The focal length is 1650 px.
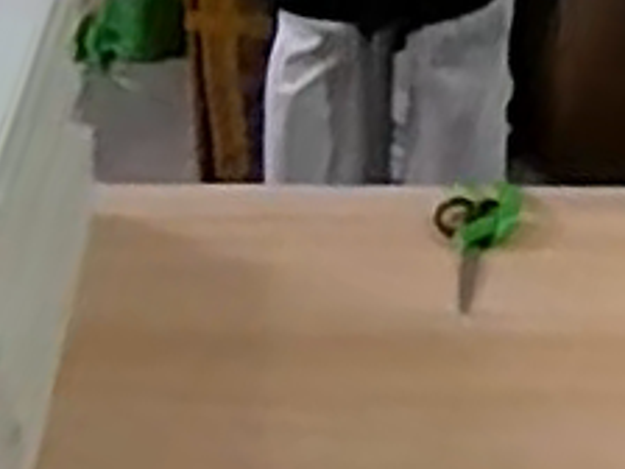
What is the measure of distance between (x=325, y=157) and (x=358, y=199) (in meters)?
1.404

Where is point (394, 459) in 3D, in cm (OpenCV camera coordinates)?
(5.6, 15.4, 113.2)

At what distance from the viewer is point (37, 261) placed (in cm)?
118.1

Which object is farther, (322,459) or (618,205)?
(618,205)

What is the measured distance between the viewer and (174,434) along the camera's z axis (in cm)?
113.5

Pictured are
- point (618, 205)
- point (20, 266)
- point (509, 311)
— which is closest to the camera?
point (20, 266)

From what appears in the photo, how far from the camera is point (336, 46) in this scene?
9.095ft

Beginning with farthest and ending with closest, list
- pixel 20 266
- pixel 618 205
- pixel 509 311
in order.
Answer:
1. pixel 618 205
2. pixel 509 311
3. pixel 20 266

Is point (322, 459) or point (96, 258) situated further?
point (96, 258)

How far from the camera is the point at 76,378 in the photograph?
120.7 centimetres

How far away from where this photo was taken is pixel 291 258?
1.352 meters

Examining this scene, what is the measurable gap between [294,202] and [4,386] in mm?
436

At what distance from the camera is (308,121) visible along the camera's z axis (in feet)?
9.261

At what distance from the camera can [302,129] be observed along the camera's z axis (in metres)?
2.826

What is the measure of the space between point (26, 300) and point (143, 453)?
13.4 cm

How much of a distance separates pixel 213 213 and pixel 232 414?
1.028 feet

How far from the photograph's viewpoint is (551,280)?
133.7 centimetres

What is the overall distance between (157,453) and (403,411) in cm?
18.0

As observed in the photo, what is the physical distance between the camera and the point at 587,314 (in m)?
1.295

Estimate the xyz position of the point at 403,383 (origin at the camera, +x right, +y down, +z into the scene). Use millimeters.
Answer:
(66, 109, 1201)

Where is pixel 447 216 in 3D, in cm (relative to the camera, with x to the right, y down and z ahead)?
(11.7, -1.6, 142.0)

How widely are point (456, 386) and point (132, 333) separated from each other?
0.807 ft

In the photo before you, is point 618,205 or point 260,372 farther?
point 618,205
